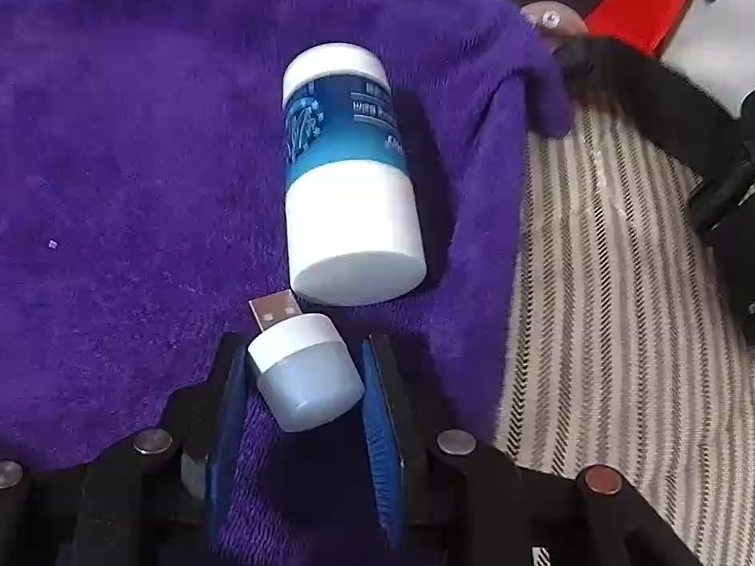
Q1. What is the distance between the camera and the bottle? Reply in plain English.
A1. I'd say 12.1 centimetres.

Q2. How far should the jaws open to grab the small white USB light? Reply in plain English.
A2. Looks like 2.1 centimetres.

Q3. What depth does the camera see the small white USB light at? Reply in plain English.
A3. It's roughly 10.3 centimetres from the lens.

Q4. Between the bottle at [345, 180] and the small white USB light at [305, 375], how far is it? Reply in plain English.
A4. 4.8 centimetres or so.

